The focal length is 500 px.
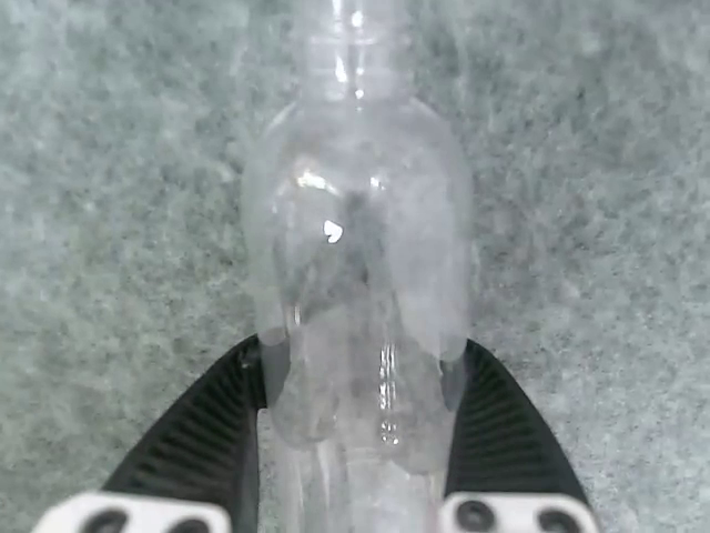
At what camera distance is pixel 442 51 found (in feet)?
0.358

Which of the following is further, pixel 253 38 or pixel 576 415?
pixel 576 415

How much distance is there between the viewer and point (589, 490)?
157 mm

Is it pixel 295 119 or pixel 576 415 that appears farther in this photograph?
pixel 576 415

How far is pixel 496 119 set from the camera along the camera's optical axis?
115mm

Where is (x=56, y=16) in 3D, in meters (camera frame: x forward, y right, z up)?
(0.099, -0.062, 0.050)

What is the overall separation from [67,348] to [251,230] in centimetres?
5.4

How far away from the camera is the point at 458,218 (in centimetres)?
11.6

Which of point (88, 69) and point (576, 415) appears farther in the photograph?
point (576, 415)

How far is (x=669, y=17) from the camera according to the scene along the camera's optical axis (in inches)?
4.41

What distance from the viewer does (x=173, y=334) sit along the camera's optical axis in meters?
0.124

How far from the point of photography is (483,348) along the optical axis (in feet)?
0.408

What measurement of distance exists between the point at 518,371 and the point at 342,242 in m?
0.064

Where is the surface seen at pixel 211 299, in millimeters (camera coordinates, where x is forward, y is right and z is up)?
(122, -37, -8)

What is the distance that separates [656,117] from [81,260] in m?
0.138

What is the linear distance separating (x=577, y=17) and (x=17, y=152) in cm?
12.4

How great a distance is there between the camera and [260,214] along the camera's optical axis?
0.111m
